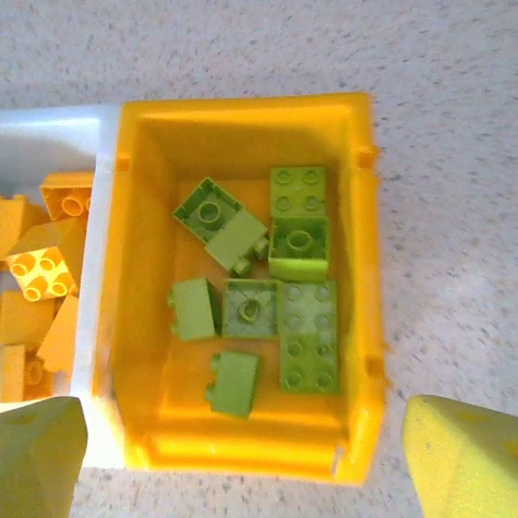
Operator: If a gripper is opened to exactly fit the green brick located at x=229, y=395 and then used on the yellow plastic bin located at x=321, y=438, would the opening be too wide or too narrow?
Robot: Too narrow
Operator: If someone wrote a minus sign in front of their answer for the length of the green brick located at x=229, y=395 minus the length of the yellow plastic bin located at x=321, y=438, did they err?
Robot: No
